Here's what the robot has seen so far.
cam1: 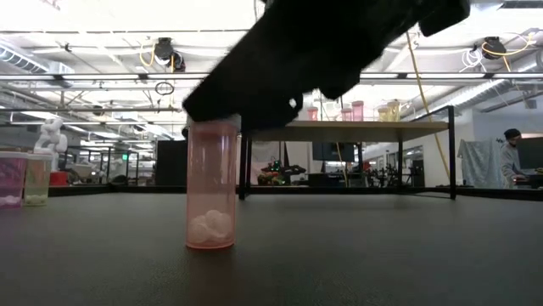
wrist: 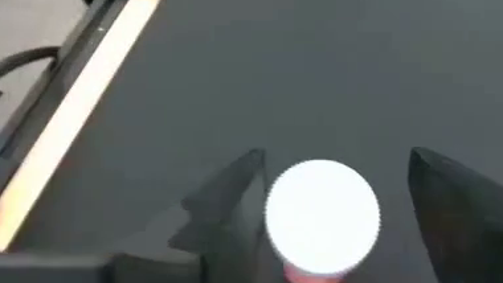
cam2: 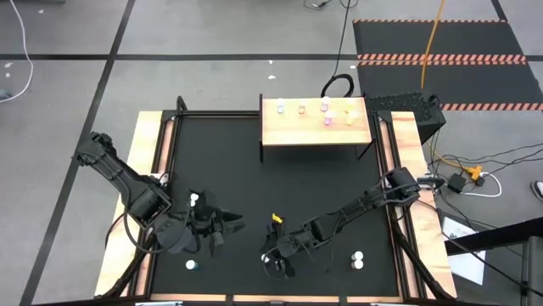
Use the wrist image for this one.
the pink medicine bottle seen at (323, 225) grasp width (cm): 2.6
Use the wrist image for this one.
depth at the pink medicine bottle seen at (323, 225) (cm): 9.5
